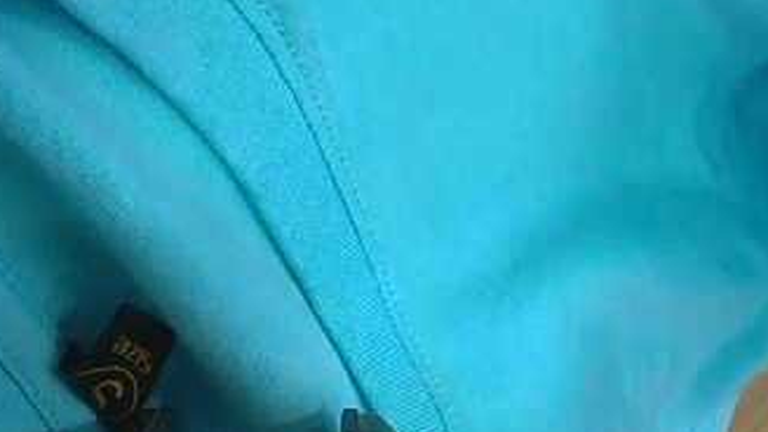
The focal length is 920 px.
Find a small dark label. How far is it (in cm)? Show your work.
Pixel: (113, 374)
Opposite edges: (83, 398), (162, 325)
Apparent span = sqrt((162 - 83)**2 + (398 - 325)**2) = 108 px
Real span ~ 1.5 cm
Depth = focal length * real span / apparent span = 920 * 1.5 / 108 = 12.8 cm
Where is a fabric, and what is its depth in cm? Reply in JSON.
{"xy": [604, 73], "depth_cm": 19.5}
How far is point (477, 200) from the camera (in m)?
0.18
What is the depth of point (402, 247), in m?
0.16
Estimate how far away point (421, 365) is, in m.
0.17
